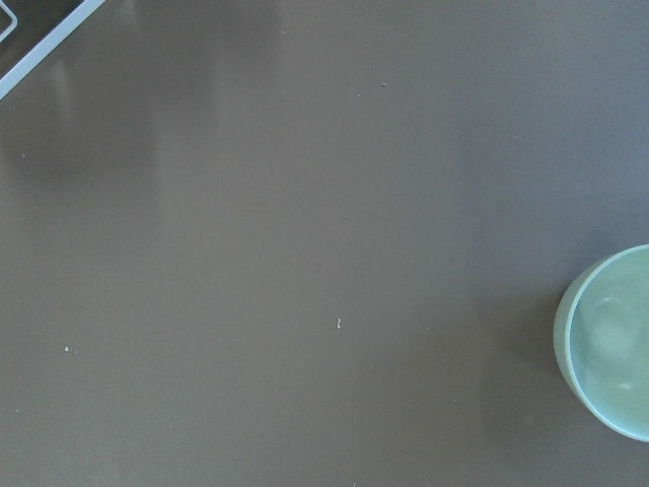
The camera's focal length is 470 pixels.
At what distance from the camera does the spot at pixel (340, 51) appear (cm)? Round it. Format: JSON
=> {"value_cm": 38}
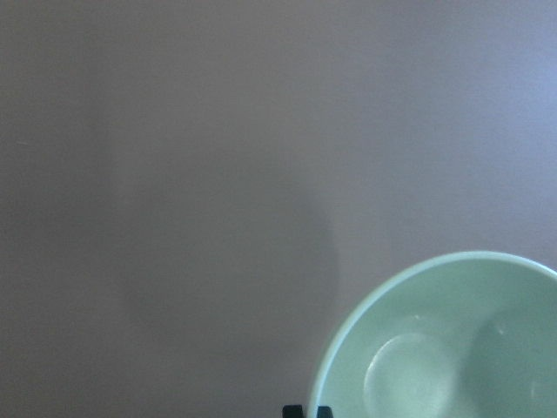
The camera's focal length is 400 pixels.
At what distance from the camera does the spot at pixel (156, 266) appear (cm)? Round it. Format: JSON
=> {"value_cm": 25}
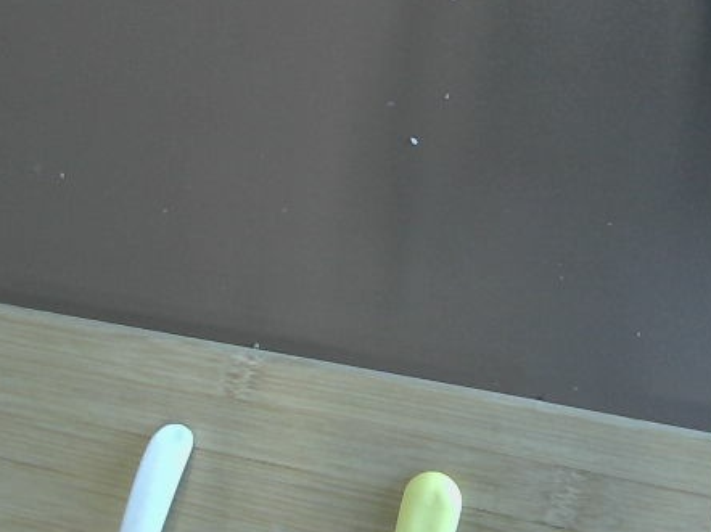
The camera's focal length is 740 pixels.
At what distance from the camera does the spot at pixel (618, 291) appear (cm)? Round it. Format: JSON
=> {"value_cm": 29}
